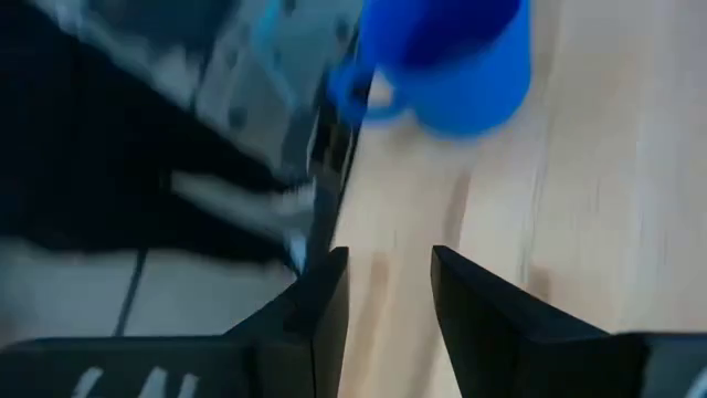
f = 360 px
[INFO] pixel [639, 282] distance to camera (metres): 0.189
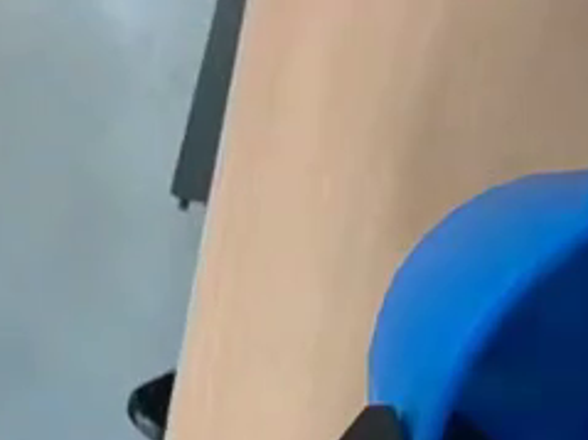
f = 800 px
[INFO] pixel [439, 428] distance to camera (metres): 0.087
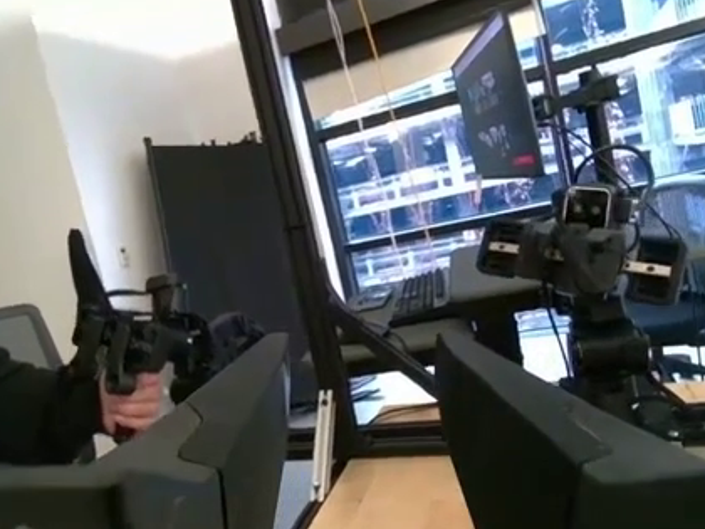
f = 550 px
[INFO] pixel [296, 153] distance to camera (metres): 0.764
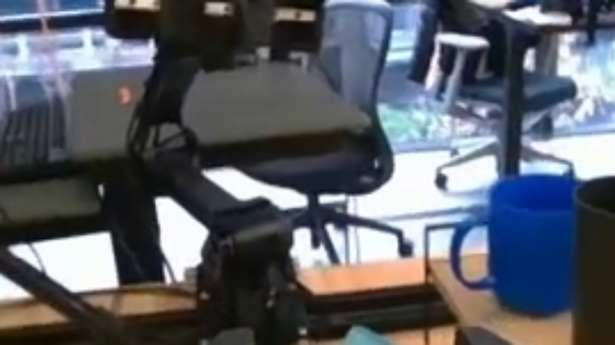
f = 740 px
[INFO] pixel [405, 321] distance to camera (metres): 0.845
